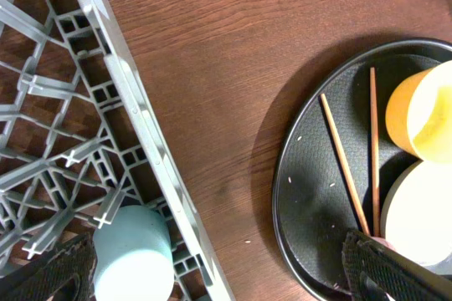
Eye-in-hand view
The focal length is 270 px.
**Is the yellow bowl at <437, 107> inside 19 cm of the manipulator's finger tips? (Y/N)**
N.

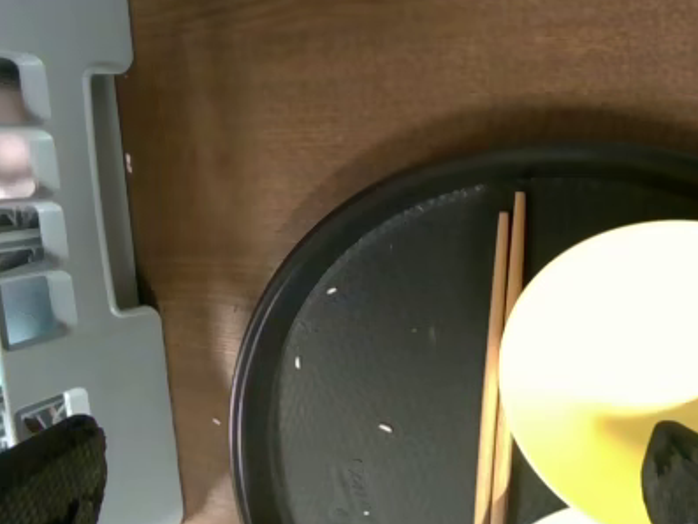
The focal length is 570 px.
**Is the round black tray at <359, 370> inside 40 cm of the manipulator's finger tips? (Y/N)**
Y.

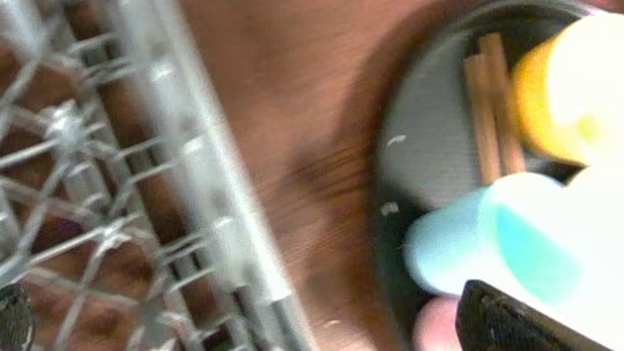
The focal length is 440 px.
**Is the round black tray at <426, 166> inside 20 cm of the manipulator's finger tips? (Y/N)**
N.

